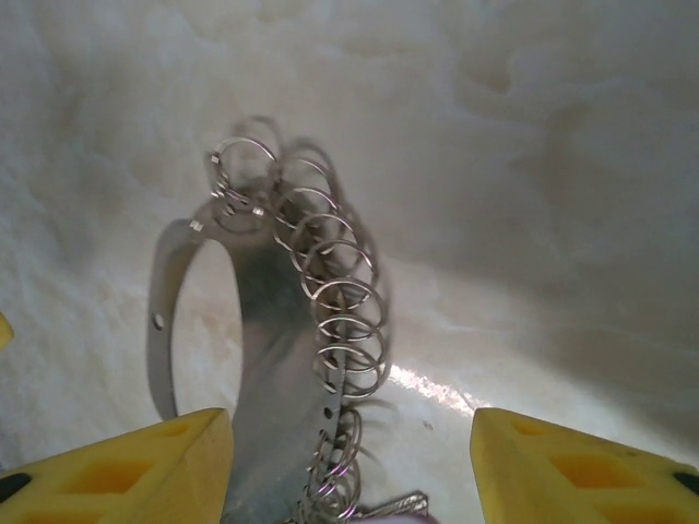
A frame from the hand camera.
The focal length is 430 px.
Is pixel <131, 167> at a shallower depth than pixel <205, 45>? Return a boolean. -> False
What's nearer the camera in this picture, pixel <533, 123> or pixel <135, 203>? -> Pixel <533, 123>.
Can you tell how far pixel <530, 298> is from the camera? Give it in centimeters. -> 10.6 cm.
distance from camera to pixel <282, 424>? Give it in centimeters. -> 17.0 cm.
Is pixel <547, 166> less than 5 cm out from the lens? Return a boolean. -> False
